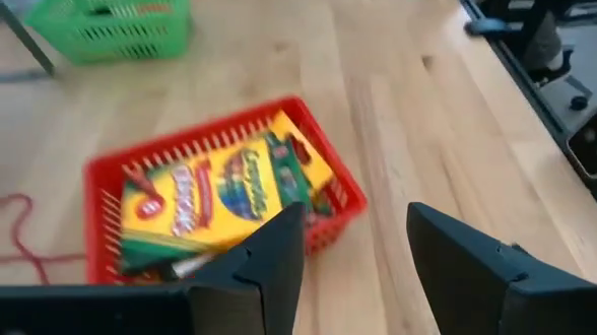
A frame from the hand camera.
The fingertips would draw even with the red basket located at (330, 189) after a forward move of 0.109 metres.
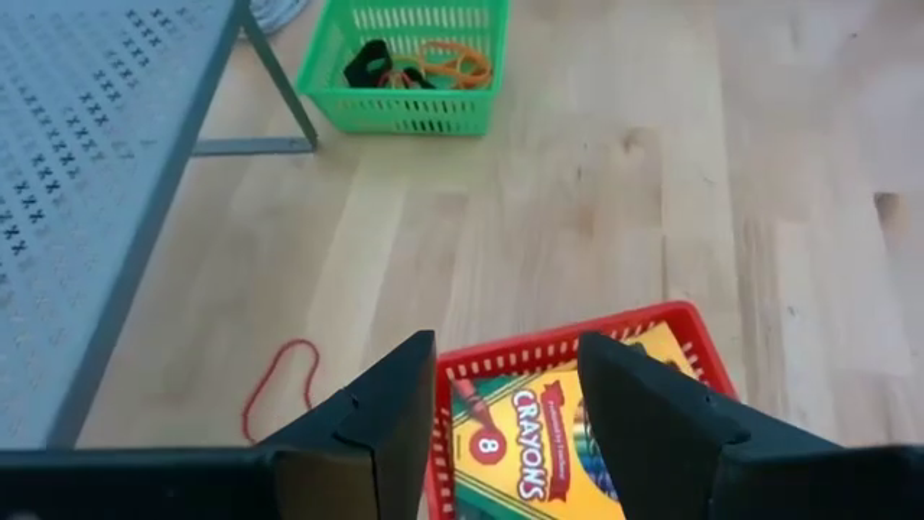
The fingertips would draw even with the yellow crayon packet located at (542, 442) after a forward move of 0.086 metres.
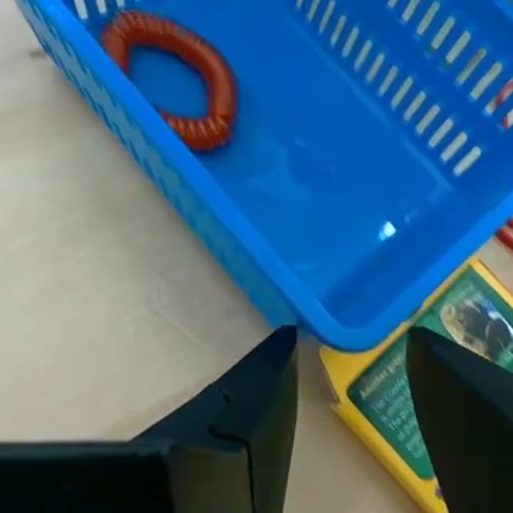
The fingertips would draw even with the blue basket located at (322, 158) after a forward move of 0.070 metres.
